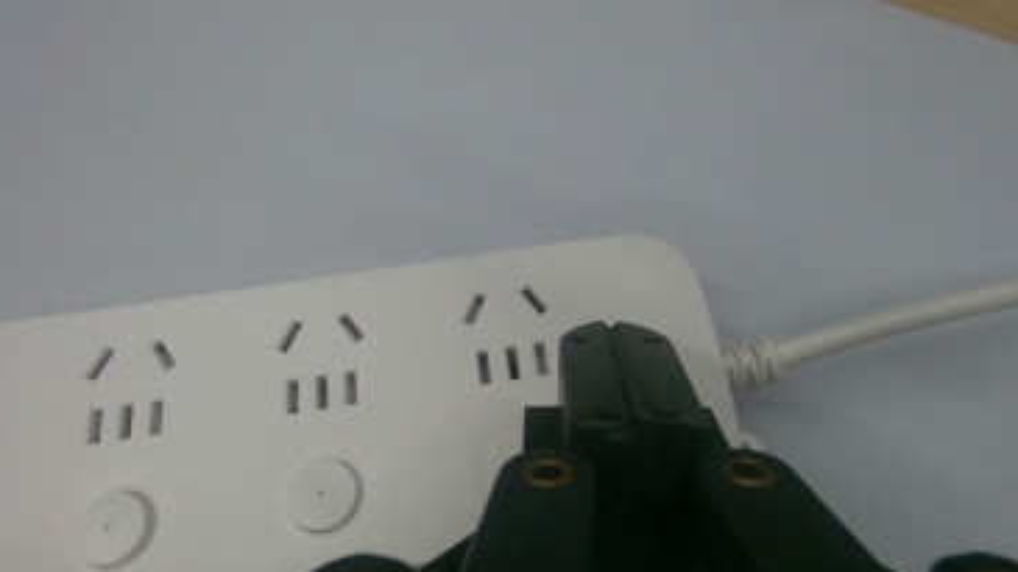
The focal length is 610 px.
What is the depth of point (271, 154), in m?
0.192
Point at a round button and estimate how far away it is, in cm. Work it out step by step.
Location: (324, 489)
Opposite edges: (288, 495), (358, 495)
Size in pixels = 358 - 288 = 70 px
Real size ≈ 1.4 cm
Depth = focal length × real size / size in pixels = 610 × 1.4 / 70 = 12.2 cm
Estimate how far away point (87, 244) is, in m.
0.181
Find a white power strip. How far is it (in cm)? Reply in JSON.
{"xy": [213, 439], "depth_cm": 12.8}
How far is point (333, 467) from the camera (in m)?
0.126
